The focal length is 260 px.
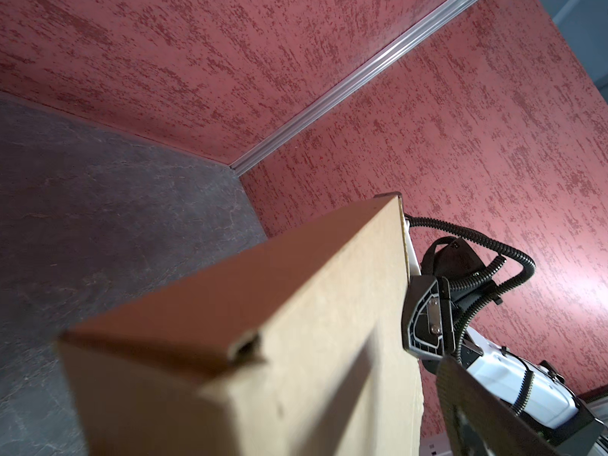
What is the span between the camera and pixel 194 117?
574 millimetres

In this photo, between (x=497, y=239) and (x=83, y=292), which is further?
(x=497, y=239)

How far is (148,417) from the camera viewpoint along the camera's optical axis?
1.76 inches

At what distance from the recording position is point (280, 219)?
0.85 m

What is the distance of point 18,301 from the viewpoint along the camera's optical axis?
263 mm

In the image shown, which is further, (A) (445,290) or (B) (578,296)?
(B) (578,296)

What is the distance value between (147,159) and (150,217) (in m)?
0.13

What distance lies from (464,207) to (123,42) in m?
0.79

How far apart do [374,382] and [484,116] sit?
0.80m

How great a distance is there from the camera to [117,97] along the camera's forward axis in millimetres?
447

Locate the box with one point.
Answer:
(276,335)

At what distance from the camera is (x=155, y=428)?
0.04m

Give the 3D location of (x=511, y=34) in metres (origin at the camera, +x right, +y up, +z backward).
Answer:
(0.550, 0.480, -0.638)

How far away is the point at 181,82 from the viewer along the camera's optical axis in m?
0.48

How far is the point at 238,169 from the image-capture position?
2.847ft

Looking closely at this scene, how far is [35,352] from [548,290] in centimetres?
97.3

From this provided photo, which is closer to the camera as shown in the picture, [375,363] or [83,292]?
[375,363]

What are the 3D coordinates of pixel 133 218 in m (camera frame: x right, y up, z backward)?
(-0.263, 0.014, -0.419)
